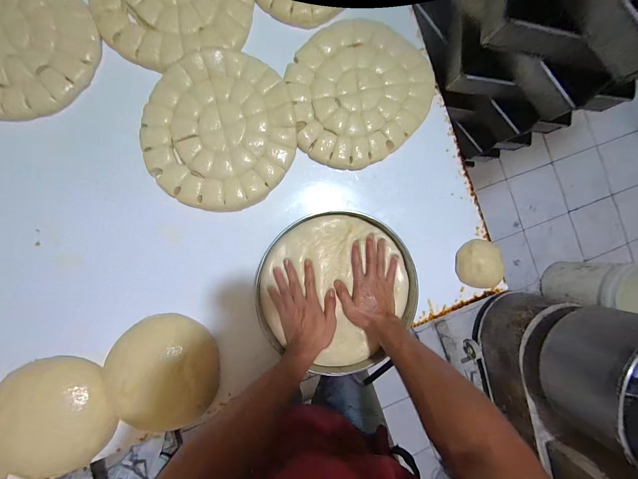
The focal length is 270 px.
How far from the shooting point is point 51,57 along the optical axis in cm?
48.3

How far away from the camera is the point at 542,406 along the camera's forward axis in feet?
3.644

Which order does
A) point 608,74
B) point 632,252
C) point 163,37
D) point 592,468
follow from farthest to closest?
point 632,252
point 592,468
point 163,37
point 608,74

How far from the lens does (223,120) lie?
0.528 metres

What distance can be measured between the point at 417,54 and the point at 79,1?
26.07 inches

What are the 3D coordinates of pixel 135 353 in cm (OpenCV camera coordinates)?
(-33.6, 20.9, 49.3)

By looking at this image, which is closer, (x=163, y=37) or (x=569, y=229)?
(x=163, y=37)

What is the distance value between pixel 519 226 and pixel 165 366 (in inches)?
69.36

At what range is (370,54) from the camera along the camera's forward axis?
56.3 cm

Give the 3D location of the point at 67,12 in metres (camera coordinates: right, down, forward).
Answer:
(-0.455, -0.411, 0.486)

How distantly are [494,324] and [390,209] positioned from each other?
1105mm

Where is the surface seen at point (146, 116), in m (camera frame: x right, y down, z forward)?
(-0.331, -0.235, 0.514)

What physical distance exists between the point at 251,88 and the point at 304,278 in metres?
0.394

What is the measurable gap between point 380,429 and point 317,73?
2.259 ft

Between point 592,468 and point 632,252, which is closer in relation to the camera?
point 592,468

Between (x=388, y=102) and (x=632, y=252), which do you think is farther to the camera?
(x=632, y=252)

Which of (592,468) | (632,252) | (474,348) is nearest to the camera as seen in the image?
(592,468)

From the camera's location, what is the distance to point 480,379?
4.590ft

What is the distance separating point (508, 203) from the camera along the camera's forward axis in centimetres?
152.8

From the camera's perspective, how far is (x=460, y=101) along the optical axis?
0.694 metres

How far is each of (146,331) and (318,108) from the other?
548 mm

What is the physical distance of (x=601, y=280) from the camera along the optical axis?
1.212m

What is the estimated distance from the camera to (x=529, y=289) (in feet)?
4.835
